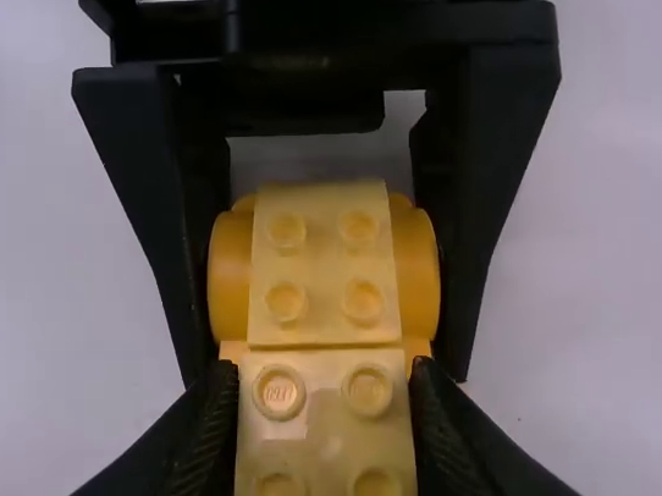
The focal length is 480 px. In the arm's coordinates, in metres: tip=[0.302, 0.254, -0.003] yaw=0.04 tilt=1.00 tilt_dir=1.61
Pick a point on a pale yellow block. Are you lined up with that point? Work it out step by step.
Pale yellow block: pixel (334, 441)
Going straight down, the gripper lands at: (323, 385)
Error right in the image ≈ 0.003 m
Error up in the image ≈ -0.010 m
Image right, in the arm's axes = (cos(yaw), sin(yaw)) = (cos(0.04), sin(0.04)) = (0.999, 0.040)
Image up, in the arm's axes = (-sin(yaw), cos(yaw)) = (-0.040, 0.999)
Move = error right · image right + error up · image up = 0.003 · (0.999, 0.040) + (-0.010) · (-0.040, 0.999) = (0.003, -0.010) m
Goal = tip + move = (0.302, 0.254) + (0.003, -0.010) = (0.305, 0.244) m
Length of the move = √(0.003² + (-0.010)²) = 0.010 m
Lined up (within 0.02 m)? 0.010 < 0.02, so yes
